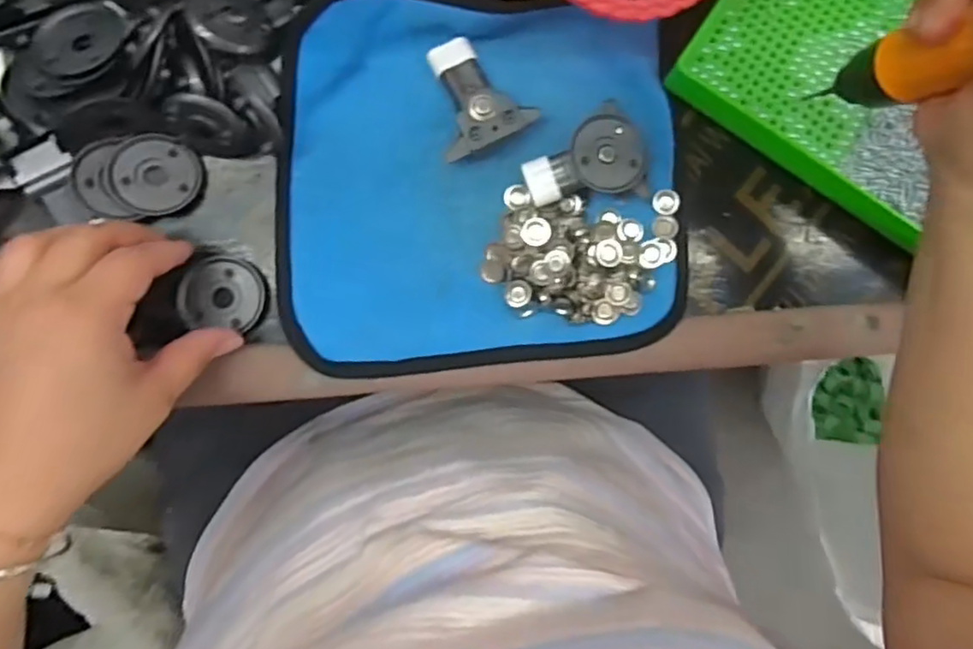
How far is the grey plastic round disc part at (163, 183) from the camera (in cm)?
34.1
